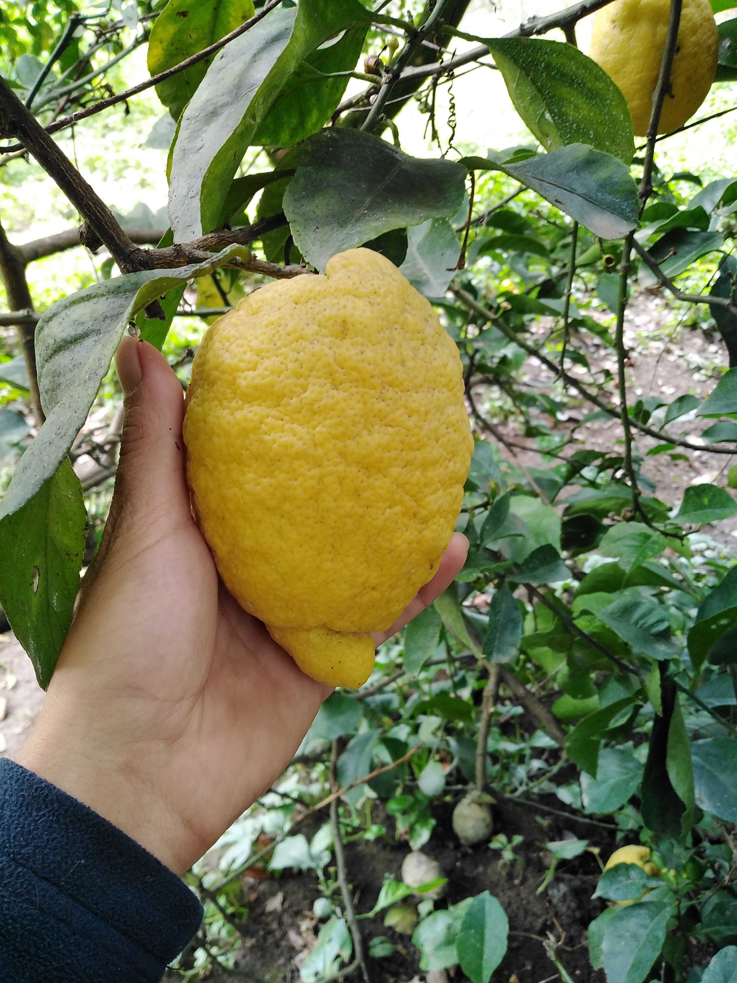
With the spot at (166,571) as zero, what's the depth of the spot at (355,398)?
-5.3cm
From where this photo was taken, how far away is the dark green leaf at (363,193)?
29.1cm
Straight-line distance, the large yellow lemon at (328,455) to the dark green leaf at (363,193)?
8.9cm
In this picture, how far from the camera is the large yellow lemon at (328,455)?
29.6cm
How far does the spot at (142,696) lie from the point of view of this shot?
35.3cm
